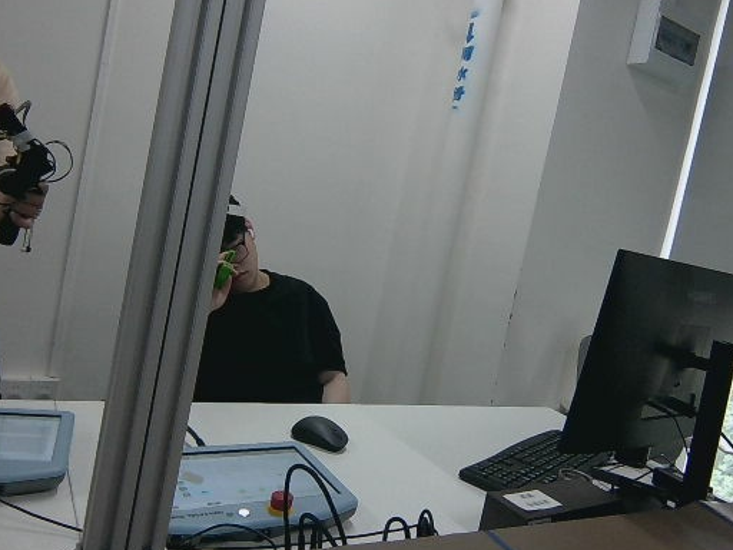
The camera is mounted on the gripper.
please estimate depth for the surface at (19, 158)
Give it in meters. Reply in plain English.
The z-distance from the camera to the surface at (19, 158) is 1.060 m.

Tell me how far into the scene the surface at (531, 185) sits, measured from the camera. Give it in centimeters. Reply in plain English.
In this image, the depth of the surface at (531, 185) is roughly 232.9 cm.

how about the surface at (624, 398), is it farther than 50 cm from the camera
Yep

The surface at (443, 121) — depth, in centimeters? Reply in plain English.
From the viewpoint of this photo, the surface at (443, 121) is 277.7 cm away.

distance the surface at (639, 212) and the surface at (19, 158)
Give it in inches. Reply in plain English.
distance from the surface at (639, 212) to the surface at (19, 158) is roughly 88.0 in

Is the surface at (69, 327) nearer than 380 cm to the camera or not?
Yep

